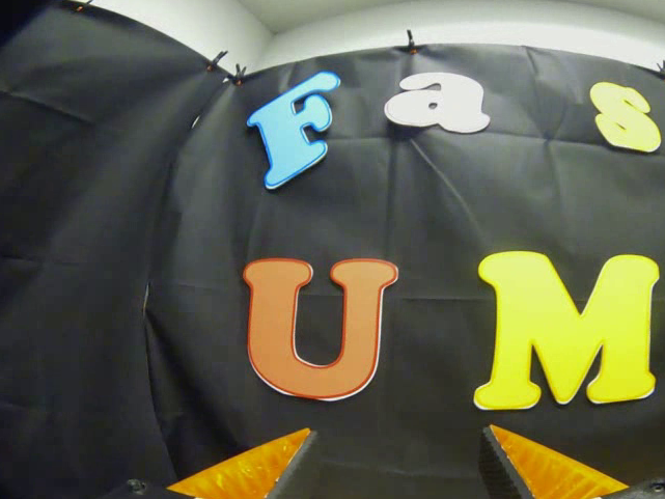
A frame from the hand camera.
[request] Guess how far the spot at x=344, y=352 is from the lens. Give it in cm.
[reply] 54.6 cm
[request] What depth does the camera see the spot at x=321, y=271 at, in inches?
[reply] 24.1 in
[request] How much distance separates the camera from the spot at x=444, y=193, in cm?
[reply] 56.4 cm
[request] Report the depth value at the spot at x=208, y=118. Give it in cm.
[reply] 82.5 cm
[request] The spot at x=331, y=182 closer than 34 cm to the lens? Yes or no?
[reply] no
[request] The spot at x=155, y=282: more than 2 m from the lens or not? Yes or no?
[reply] no
